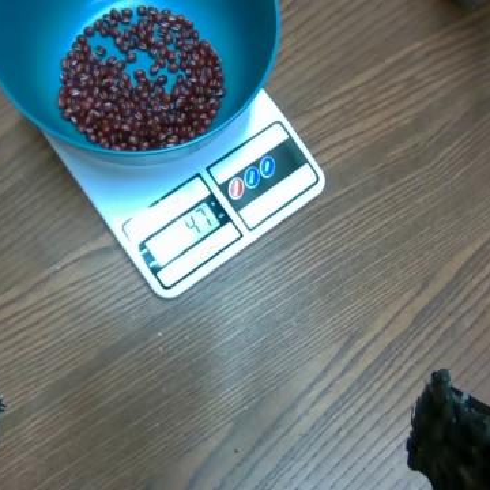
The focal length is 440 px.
1. What's the planar correction from the current tool axis to the blue bowl @ [18, 45], in cm? Round it. Reply in plain English.
Move 12 centimetres to the left and 6 centimetres up.
2. What's the distance between the gripper's fingertips and the white scale @ [105, 187], in cm? Round it. Reply in plain English.
The white scale @ [105, 187] is 24 centimetres away.
3. if the hand moves 50 centimetres straight ahead, does it still fall short of the blue bowl @ [18, 45]
Answer yes or no.
no
